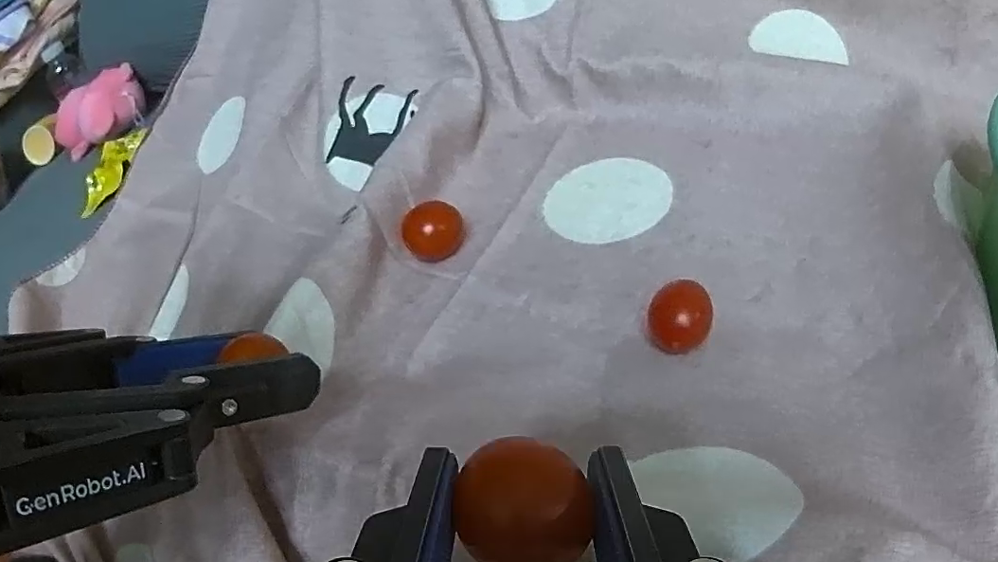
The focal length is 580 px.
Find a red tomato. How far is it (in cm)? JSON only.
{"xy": [680, 316], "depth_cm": 21.1}
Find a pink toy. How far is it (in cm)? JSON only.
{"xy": [97, 110], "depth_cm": 56.2}
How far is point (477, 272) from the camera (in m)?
0.282
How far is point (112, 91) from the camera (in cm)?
56.7
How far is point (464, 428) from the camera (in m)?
0.203
